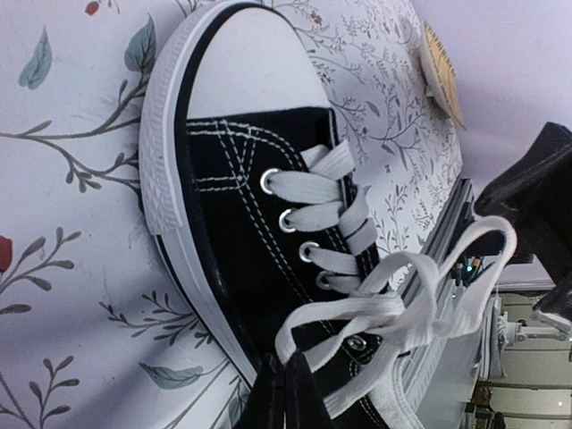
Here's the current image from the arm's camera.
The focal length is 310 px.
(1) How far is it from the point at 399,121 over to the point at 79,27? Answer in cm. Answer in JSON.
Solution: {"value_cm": 29.5}
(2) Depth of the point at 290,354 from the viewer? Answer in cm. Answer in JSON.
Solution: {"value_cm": 8.7}
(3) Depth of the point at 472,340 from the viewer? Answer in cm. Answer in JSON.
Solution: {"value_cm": 55.2}
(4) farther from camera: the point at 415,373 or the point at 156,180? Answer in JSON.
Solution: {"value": "point at 415,373"}
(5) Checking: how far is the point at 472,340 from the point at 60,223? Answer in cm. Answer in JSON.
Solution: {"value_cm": 74.3}
